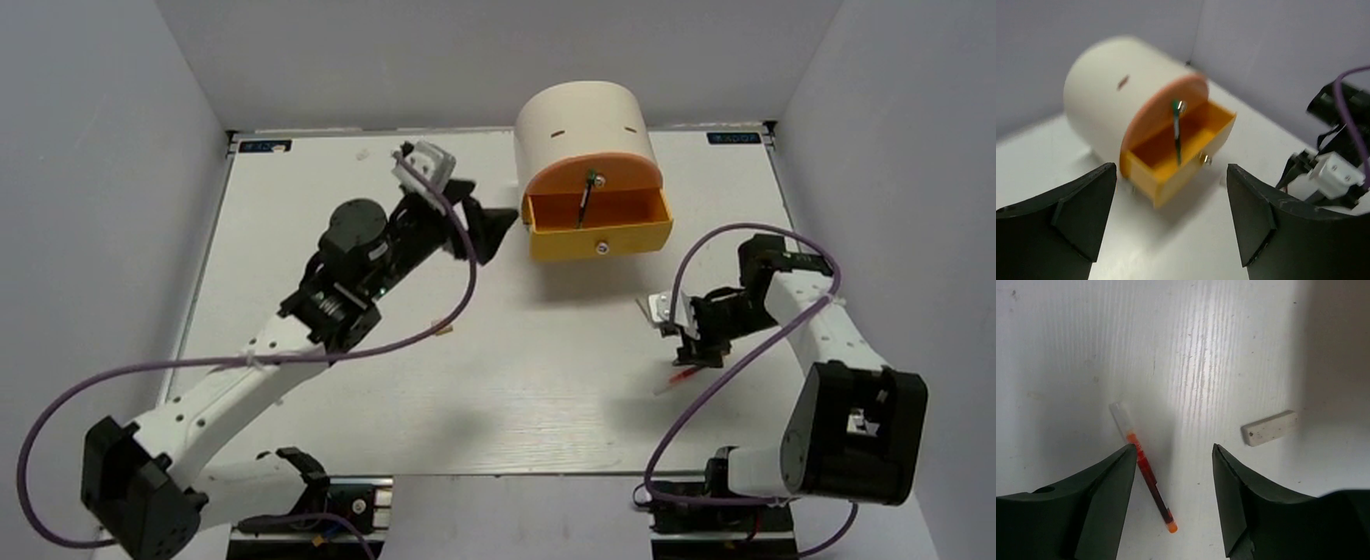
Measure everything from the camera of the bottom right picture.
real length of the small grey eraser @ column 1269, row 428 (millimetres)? 58 millimetres.
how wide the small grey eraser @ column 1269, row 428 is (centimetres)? 2.3 centimetres.
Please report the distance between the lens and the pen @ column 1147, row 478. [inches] 8.6 inches.
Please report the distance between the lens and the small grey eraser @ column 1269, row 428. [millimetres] 222 millimetres.
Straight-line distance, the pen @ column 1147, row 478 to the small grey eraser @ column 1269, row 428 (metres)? 0.127 metres.
